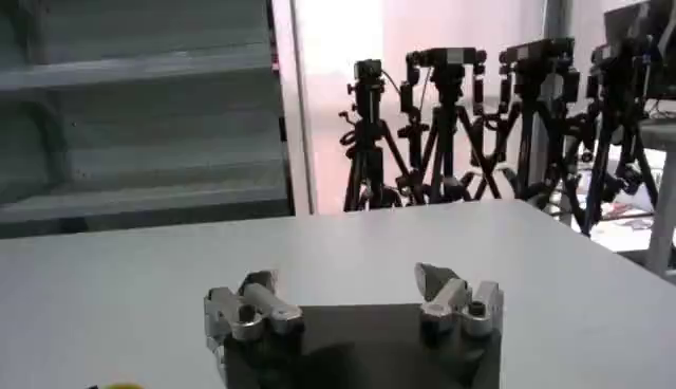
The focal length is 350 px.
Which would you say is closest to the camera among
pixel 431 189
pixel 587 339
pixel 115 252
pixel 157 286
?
pixel 587 339

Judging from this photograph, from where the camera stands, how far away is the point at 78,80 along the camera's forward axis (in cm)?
91.2

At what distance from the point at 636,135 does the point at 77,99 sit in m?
1.878

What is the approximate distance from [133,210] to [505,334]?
41.50 inches

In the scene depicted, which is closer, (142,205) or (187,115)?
(142,205)

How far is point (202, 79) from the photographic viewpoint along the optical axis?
126.4 centimetres

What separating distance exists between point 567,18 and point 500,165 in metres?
0.695

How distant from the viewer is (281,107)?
846mm

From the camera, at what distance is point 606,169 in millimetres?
1138

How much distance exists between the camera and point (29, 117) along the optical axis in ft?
3.960

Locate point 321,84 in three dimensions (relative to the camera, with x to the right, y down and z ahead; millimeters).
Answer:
(-81, -459, 1371)

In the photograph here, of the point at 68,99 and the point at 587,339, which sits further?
the point at 68,99

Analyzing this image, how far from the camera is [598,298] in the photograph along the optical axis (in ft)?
1.014

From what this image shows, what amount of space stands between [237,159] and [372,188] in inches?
23.48

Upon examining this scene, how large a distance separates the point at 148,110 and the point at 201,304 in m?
1.194

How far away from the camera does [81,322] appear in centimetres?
32.6

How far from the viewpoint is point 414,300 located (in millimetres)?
324

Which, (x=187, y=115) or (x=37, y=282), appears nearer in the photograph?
(x=37, y=282)

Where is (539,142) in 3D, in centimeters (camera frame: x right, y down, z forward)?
(65.4, -19.6, 115.4)

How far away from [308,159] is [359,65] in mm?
468

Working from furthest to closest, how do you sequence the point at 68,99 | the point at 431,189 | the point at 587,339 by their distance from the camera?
1. the point at 68,99
2. the point at 431,189
3. the point at 587,339

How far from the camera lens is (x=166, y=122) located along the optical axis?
1.301 m

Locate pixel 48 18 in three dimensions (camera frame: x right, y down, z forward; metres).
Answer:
(-1.044, -0.647, 1.230)
